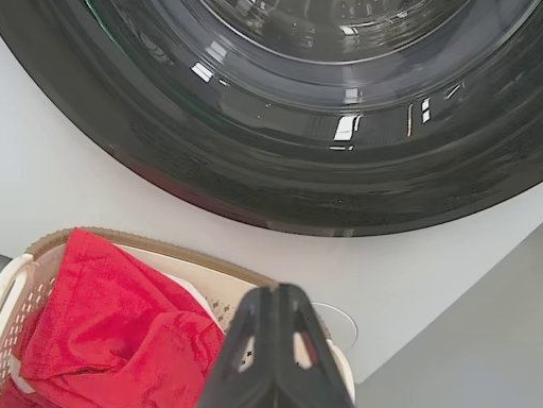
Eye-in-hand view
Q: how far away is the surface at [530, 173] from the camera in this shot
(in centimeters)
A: That's 36.3 cm.
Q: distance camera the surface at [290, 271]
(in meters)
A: Depth: 0.494 m.
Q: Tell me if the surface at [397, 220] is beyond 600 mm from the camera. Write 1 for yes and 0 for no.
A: 0
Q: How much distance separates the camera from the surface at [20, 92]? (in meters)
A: That's 0.386 m.
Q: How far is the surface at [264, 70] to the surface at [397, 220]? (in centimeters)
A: Looks like 15.2 cm.
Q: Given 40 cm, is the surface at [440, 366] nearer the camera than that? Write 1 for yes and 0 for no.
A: 0
